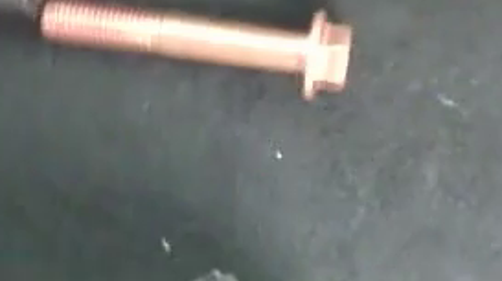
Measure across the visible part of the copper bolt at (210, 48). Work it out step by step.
Physical size ~ 7.6 cm
Opposite edges: (54, 41), (348, 56)
Apparent size = sqrt((348 - 54)**2 + (56 - 41)**2) = 294 px
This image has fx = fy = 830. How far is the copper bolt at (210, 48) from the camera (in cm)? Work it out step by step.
Distance = focal length * physical size / apparent size = 830 * 7.6 / 294 = 21.5 cm
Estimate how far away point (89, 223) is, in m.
0.231
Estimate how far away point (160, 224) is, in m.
0.231
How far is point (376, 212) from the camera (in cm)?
22.7
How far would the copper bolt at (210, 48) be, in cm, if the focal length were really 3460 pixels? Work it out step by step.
Distance = focal length * physical size / apparent size = 3460 * 7.6 / 294 = 89.4 cm
